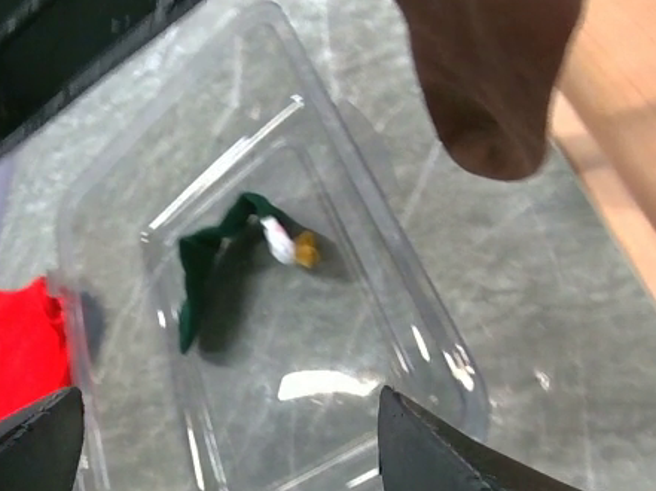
Should the hand be moved left or right to match up with the brown sock @ (490, 37)?
A: right B: left
Answer: A: right
distance camera the brown sock @ (490, 37)
A: 79.6 inches B: 19.1 inches C: 9.3 inches D: 39.0 inches
Answer: C: 9.3 inches
